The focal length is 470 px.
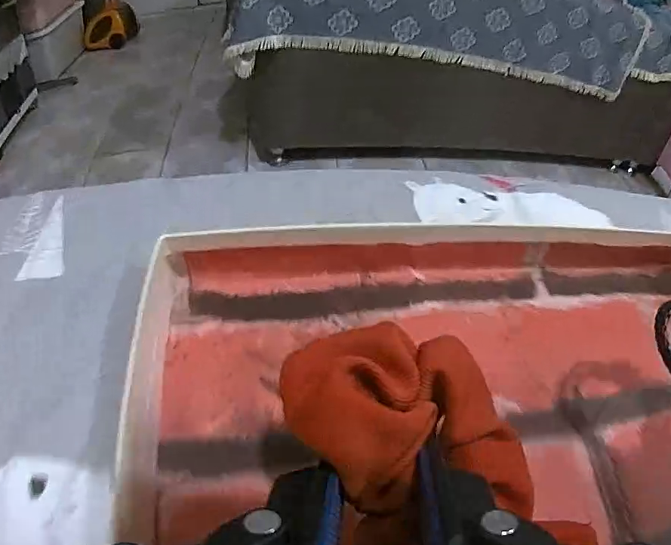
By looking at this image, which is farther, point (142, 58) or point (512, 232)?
point (142, 58)

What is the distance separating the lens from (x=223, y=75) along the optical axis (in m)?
2.06

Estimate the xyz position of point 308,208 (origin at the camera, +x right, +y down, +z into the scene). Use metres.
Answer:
(-0.017, -0.039, 0.286)

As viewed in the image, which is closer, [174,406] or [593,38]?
[174,406]

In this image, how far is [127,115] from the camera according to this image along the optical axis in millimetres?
1811

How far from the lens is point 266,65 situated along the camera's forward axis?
1252mm

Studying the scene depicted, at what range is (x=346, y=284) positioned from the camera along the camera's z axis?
248mm

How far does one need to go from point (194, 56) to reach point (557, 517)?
2552mm

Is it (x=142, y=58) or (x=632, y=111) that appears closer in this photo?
(x=632, y=111)

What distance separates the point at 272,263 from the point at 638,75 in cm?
169.1

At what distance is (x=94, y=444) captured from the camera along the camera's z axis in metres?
0.18

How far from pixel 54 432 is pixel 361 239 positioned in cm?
18.1

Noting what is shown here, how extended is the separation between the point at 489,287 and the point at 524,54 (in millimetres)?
1325

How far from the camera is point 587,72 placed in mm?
1301

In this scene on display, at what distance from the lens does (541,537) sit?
2.46 inches

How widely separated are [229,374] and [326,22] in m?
1.20

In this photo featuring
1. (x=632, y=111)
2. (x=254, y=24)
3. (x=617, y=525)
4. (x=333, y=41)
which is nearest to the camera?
(x=617, y=525)

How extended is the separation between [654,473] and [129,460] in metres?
0.24

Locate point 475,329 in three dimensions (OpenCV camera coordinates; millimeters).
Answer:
(73, 29, 232)

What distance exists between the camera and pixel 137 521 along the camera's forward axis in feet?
0.48

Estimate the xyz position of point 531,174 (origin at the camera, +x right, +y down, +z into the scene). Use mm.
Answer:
(727, -380, 1612)

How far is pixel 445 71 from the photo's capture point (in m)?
1.31

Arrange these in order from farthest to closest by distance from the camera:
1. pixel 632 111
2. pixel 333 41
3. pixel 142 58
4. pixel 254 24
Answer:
1. pixel 142 58
2. pixel 632 111
3. pixel 333 41
4. pixel 254 24
